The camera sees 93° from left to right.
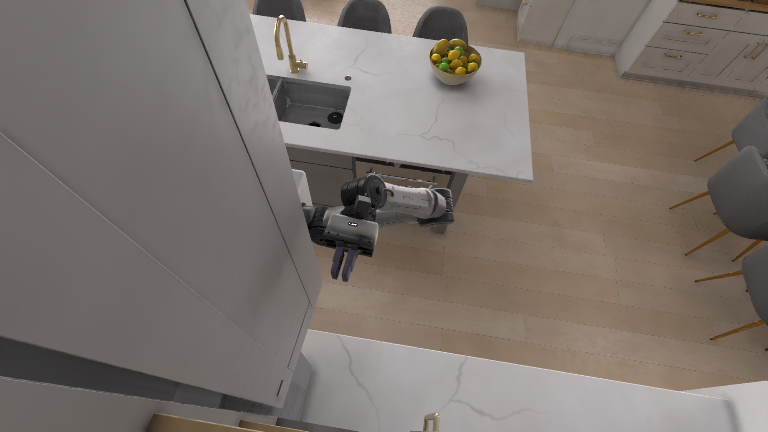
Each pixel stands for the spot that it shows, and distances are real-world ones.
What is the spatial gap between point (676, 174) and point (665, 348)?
165.3 cm

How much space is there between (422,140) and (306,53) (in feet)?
3.430

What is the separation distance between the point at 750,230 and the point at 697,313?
66.4cm

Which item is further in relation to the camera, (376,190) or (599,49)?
(599,49)

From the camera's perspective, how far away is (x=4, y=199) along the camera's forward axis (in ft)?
0.642

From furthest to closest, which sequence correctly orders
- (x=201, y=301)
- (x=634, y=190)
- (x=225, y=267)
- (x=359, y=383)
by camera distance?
(x=634, y=190) → (x=359, y=383) → (x=225, y=267) → (x=201, y=301)

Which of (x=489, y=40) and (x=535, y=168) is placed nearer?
(x=535, y=168)

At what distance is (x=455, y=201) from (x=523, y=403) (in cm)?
131.0

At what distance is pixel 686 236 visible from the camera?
9.720 ft

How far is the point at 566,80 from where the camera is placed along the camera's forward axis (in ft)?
12.659

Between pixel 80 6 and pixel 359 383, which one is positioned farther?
pixel 359 383

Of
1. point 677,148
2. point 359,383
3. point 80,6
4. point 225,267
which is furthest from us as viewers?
point 677,148

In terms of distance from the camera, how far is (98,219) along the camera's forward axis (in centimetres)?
25.8

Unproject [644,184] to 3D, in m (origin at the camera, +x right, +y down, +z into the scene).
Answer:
(2.280, -0.276, 3.210)

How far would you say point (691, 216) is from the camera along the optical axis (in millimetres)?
3064

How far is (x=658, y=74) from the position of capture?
3796 mm

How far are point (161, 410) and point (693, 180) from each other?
4177 millimetres

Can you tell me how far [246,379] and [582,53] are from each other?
15.574ft

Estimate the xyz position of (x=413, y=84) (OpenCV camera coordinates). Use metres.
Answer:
(0.190, -0.847, 2.361)

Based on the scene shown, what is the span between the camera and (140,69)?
26.8 cm

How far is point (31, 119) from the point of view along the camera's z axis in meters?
0.202

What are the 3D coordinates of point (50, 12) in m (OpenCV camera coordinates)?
(-0.182, -0.111, 0.200)

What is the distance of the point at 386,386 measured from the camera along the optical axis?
56.61 inches
